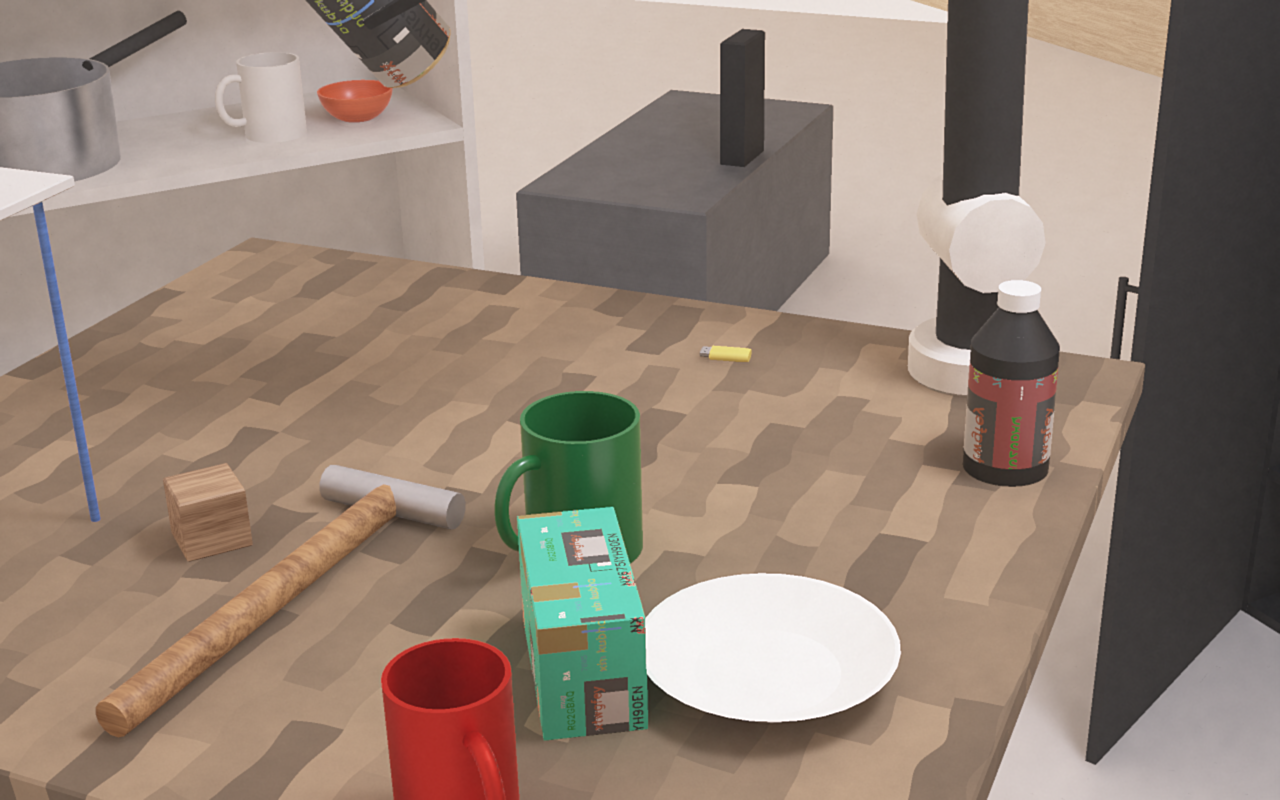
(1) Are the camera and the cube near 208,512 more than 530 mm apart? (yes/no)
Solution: yes
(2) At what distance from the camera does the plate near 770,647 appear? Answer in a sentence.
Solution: The depth at the plate near 770,647 is 1072 mm.
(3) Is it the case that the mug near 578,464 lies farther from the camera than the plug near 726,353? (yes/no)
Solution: no
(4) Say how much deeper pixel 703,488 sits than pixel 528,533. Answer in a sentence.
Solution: Relative to the camera, pixel 703,488 is deeper than pixel 528,533 by 212 mm.
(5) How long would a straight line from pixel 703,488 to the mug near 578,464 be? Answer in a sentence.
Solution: The distance of pixel 703,488 from the mug near 578,464 is about 173 mm.
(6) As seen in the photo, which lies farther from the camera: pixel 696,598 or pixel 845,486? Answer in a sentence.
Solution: For pixel 696,598 versus pixel 845,486, the deeper object is pixel 845,486.
